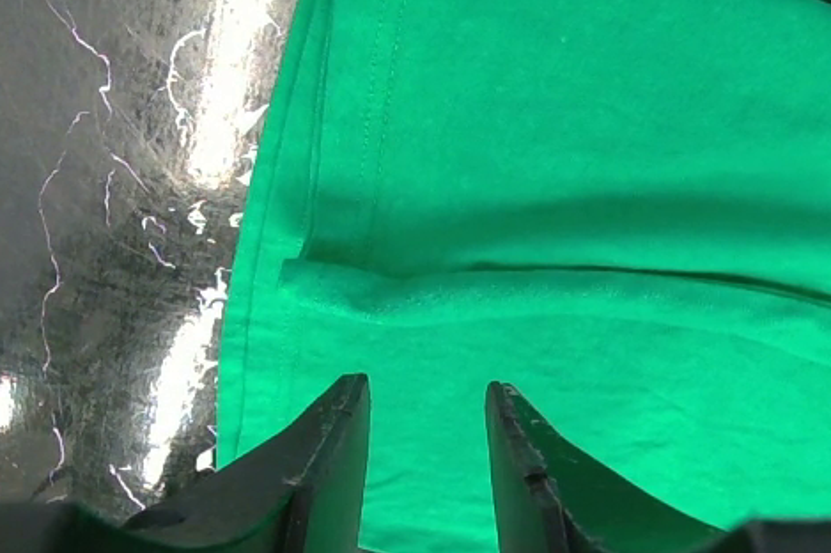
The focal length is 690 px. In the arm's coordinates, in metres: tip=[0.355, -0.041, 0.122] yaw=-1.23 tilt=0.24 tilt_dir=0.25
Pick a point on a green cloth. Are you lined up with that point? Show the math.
Green cloth: pixel (578, 163)
Going straight down, the gripper lands at: (425, 180)
Gap right in the image: about 0.050 m
Gap up in the image: about 0.007 m
Image right, in the arm's axes = (cos(yaw), sin(yaw)) = (cos(-1.23), sin(-1.23)) = (0.334, -0.942)
Image up, in the arm's axes = (-sin(yaw), cos(yaw)) = (0.942, 0.334)
Move = gap right * image right + gap up * image up = 0.050 * (0.334, -0.942) + 0.007 * (0.942, 0.334) = (0.023, -0.045) m
Goal = tip + move = (0.355, -0.041) + (0.023, -0.045) = (0.378, -0.086) m
Length of the move = sqrt(0.023^2 + (-0.045)^2) = 0.051 m
Lined up (within 0.02 m)? 0.051 >= 0.02, so no
